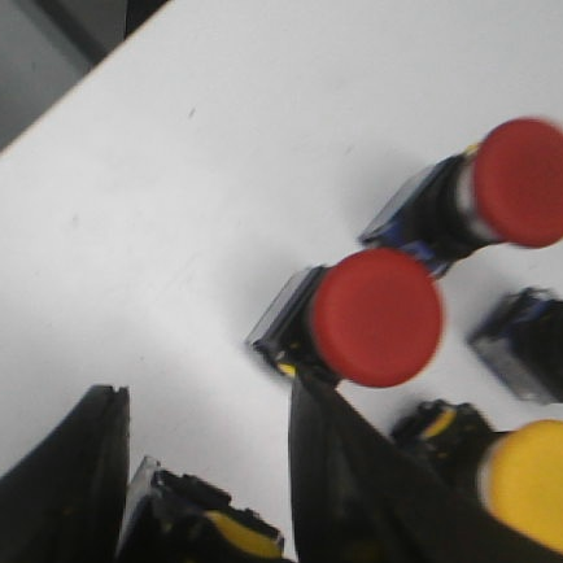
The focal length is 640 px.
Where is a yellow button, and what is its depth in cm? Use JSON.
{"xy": [546, 483], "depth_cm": 17.9}
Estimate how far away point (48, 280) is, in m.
0.233
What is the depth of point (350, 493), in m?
0.082
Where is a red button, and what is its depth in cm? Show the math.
Position in the image: (376, 305)
Edge pixels: (376, 249), (376, 385)
Apparent size = 385 - 249 = 136 px
Physical size ≈ 3.7 cm
Distance = focal length · physical size / apparent size = 640 · 3.7 / 136 = 17.4 cm
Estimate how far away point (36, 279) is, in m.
0.232
